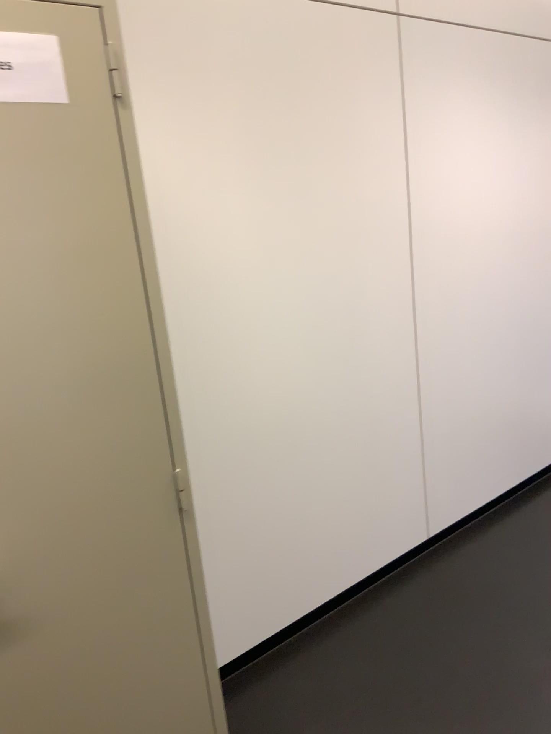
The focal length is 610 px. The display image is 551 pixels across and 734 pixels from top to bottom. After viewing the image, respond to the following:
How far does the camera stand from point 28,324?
103 centimetres

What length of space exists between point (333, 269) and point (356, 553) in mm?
1107

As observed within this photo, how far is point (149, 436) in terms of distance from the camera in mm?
1197

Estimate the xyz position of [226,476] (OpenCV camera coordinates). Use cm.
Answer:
(-15, 37, 196)

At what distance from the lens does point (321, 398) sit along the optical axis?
219cm

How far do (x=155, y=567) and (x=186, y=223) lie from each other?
962 millimetres

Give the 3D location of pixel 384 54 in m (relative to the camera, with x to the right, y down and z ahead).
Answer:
(0.39, -1.09, 2.19)

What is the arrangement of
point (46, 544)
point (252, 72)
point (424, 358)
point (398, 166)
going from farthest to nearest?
point (424, 358) > point (398, 166) > point (252, 72) > point (46, 544)

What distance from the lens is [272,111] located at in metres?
1.92

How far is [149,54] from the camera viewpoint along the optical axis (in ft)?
5.29

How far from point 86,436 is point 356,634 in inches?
58.9

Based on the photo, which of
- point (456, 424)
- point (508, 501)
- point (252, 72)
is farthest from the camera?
point (508, 501)

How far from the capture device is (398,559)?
2.55 meters

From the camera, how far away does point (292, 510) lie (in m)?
2.16

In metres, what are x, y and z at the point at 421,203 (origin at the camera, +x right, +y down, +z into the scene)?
(0.58, -0.61, 2.41)

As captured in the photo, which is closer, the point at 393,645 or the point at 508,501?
the point at 393,645

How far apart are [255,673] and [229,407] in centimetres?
91

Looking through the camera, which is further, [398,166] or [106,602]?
[398,166]

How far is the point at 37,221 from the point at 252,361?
3.39 ft

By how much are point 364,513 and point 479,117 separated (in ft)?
5.61

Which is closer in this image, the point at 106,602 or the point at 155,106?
the point at 106,602

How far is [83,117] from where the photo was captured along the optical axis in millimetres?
1056

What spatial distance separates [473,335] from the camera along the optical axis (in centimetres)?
272
